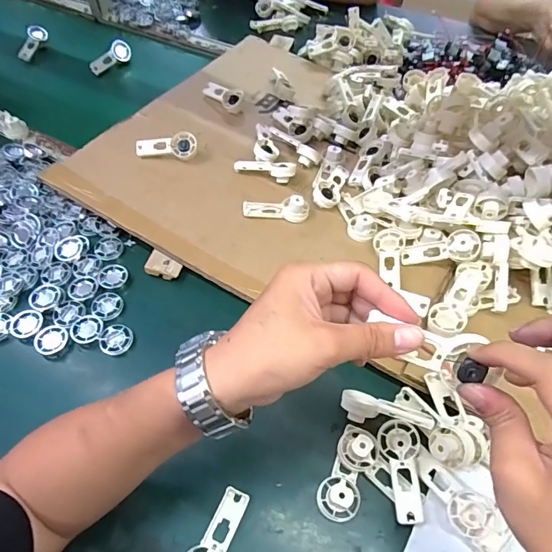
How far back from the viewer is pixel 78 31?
42.69 inches

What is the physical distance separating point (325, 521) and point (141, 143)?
1.899 feet

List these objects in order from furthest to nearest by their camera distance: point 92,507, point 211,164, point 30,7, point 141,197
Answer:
point 30,7
point 211,164
point 141,197
point 92,507

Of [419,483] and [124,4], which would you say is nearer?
[419,483]

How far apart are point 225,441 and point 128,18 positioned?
110.4cm

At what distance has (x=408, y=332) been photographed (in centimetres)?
27.3

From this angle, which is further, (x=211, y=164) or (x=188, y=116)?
(x=188, y=116)

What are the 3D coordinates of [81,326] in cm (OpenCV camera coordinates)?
(-24.1, 6.3, 52.3)

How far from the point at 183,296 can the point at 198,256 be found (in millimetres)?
58

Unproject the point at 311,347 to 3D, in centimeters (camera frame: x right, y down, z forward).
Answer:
(2.1, 4.2, 25.3)

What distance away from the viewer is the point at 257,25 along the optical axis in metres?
1.051

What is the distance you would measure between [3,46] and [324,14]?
784 mm

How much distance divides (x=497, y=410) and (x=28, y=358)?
49.3 cm

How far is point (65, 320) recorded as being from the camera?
0.529 meters

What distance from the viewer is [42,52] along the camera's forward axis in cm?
101.9

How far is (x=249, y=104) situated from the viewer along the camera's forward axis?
803 mm

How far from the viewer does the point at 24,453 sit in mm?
332

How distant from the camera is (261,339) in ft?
0.855

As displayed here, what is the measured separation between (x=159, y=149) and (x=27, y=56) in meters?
0.590

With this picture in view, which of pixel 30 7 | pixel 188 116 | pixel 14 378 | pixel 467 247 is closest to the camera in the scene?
pixel 14 378

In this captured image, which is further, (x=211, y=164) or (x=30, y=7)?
(x=30, y=7)

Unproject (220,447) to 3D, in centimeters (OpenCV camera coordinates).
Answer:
(-6.0, 18.4, 45.0)

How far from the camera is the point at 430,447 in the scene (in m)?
0.416
